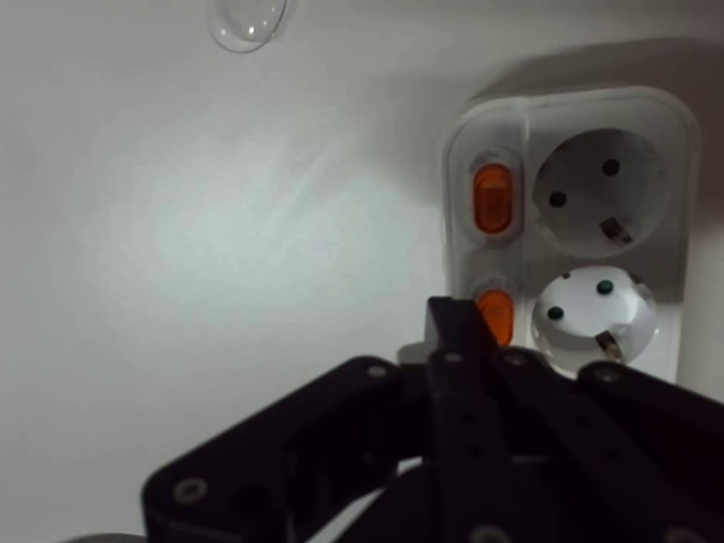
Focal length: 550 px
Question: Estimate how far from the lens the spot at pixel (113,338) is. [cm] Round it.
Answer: about 26 cm

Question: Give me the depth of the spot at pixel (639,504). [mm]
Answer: about 75 mm

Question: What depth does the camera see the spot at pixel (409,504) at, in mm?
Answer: about 86 mm

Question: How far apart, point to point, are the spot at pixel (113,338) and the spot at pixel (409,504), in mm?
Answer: about 218 mm

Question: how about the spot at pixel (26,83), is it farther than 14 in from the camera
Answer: no

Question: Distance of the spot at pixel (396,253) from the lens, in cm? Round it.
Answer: about 23 cm

